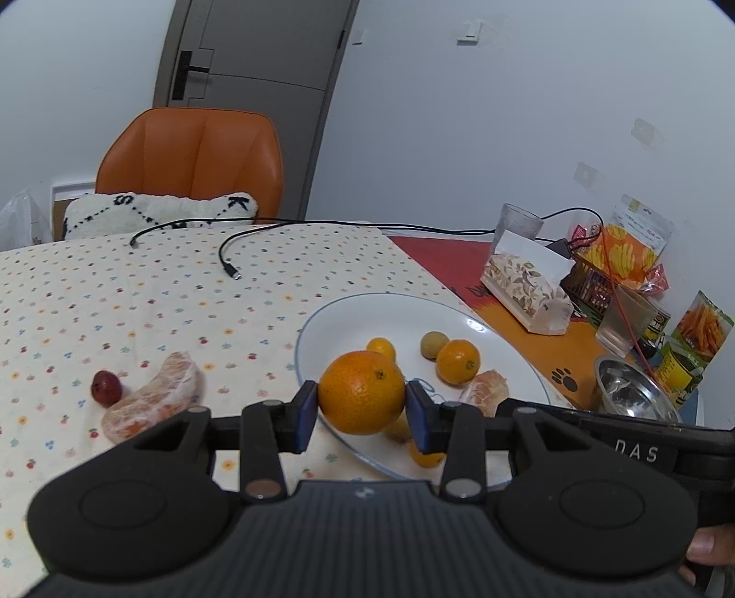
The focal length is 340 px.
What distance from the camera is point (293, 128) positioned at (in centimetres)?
154.6

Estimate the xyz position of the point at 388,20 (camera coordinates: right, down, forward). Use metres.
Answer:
(0.108, -1.269, 1.117)

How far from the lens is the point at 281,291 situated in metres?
0.355

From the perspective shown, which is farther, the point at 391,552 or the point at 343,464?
the point at 343,464

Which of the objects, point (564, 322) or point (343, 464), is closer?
point (343, 464)

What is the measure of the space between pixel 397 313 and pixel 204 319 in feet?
0.589

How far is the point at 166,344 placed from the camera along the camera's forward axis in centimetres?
24.6

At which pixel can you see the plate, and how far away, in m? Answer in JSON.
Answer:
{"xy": [395, 306], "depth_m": 0.324}

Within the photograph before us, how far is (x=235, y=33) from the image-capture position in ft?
3.579

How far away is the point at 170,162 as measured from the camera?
26.89 inches

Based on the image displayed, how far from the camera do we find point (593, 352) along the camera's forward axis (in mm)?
437

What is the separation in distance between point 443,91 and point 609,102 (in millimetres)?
586

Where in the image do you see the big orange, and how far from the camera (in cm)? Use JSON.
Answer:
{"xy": [362, 398], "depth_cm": 13.5}

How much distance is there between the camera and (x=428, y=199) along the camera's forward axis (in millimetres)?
1126

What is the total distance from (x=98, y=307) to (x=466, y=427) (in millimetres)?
330

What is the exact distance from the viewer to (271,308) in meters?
0.326

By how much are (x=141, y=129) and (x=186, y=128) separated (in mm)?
120

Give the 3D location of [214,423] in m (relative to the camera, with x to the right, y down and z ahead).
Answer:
(-0.047, 0.036, 0.096)

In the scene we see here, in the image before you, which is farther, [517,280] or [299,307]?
[517,280]
